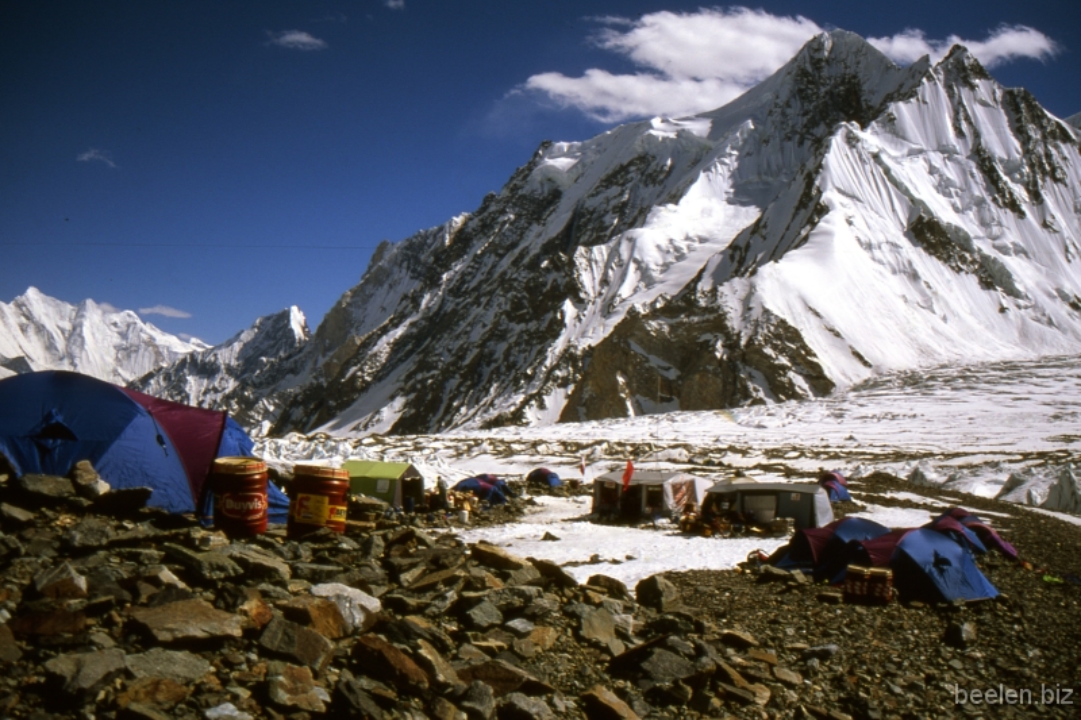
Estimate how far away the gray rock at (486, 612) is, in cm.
730.5
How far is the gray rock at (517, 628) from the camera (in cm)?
727.9
